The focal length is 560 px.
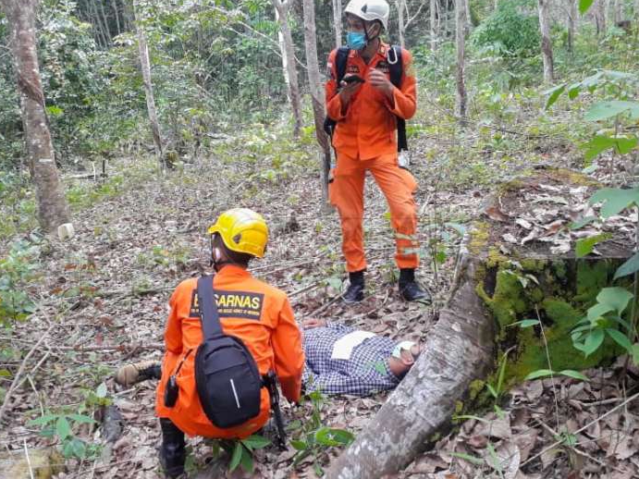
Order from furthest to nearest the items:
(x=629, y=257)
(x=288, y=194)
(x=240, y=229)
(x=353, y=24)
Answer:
(x=288, y=194) → (x=353, y=24) → (x=240, y=229) → (x=629, y=257)

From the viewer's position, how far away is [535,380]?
2601 millimetres

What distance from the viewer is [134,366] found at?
13.7ft

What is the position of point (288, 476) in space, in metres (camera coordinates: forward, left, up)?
(2.98, 0.17, -1.26)

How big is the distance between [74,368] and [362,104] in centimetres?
304

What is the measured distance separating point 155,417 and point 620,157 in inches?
216

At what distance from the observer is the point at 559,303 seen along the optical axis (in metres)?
2.53

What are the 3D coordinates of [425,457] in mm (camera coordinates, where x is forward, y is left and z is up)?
(2601, -497, -1018)

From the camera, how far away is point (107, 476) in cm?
333

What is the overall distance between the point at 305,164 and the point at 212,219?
2.64 meters

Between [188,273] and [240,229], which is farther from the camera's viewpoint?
[188,273]

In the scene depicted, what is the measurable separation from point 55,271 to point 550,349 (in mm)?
5968

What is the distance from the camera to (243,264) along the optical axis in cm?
313

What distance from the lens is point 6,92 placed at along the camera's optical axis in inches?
593

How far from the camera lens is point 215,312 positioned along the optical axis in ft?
9.68

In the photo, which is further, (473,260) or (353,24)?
(353,24)

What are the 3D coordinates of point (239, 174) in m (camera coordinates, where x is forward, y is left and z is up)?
(10.18, 1.45, 1.19)

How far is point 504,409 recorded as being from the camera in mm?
2581

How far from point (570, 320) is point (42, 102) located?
786 cm

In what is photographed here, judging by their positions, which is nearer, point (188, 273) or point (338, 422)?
point (338, 422)

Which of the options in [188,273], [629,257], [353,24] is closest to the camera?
[629,257]

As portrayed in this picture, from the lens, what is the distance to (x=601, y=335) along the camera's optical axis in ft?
6.91

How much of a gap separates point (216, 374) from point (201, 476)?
0.74 m
